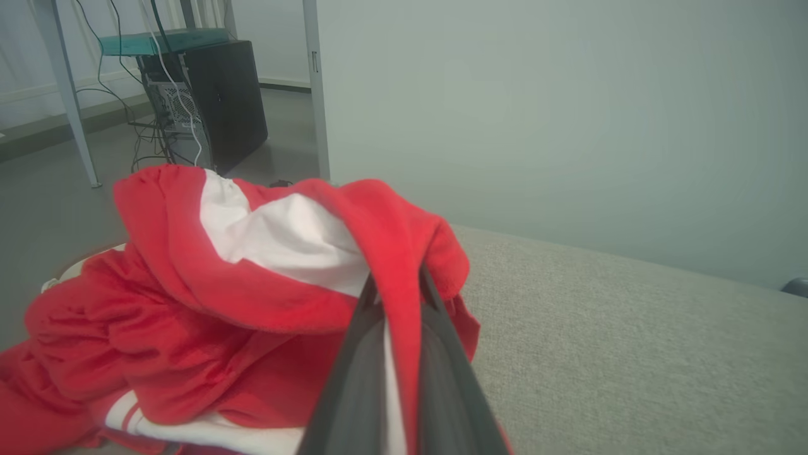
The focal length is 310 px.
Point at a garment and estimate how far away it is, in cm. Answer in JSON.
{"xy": [186, 337], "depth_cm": 14.6}
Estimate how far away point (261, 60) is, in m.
2.623
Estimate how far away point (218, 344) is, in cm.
14.9
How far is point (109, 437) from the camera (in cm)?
15.4
